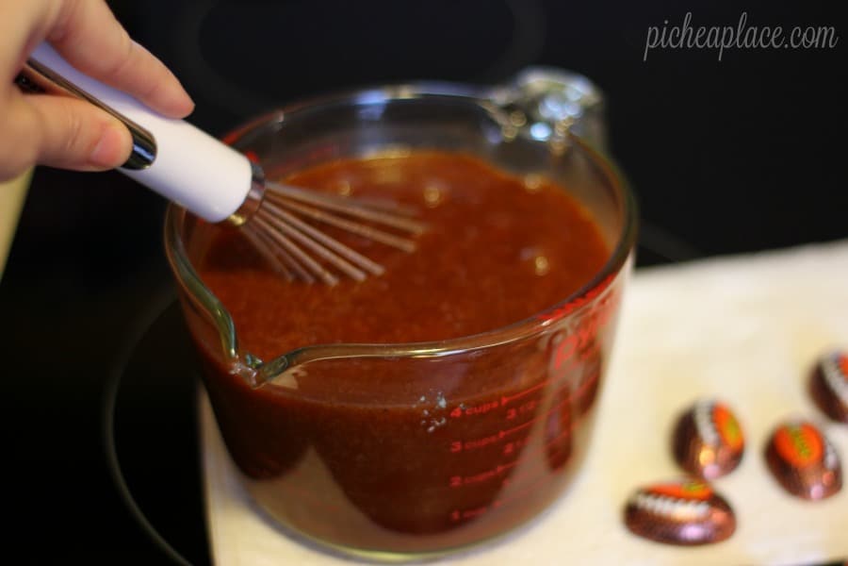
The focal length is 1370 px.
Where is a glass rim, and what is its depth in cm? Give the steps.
Location: (420, 346)
Edges: (171, 271), (635, 233)
Apparent size = √((635 − 171)² + (271 − 233)²) = 466 px
Real size ≈ 15.1 cm
Depth = focal length × real size ÷ apparent size = 1370 × 15.1 ÷ 466 = 44.4 cm
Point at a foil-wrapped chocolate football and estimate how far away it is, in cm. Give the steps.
Location: (679, 513)
Edges: (625, 508), (735, 518)
Apparent size = √((735 − 625)² + (518 − 508)²) = 110 px
Real size ≈ 3.9 cm
Depth = focal length × real size ÷ apparent size = 1370 × 3.9 ÷ 110 = 48.6 cm
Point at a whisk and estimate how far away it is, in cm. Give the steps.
Location: (235, 185)
Edges: (23, 72), (382, 267)
Apparent size = √((382 − 23)² + (267 − 72)²) = 409 px
Real size ≈ 13.7 cm
Depth = focal length × real size ÷ apparent size = 1370 × 13.7 ÷ 409 = 45.9 cm
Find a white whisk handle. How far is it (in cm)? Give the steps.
Location: (165, 147)
Edges: (35, 51), (240, 204)
Apparent size = √((240 − 35)² + (204 − 51)²) = 256 px
Real size ≈ 8.1 cm
Depth = focal length × real size ÷ apparent size = 1370 × 8.1 ÷ 256 = 43.3 cm
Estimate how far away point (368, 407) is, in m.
0.433
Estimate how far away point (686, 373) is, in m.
0.556
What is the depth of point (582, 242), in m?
0.521
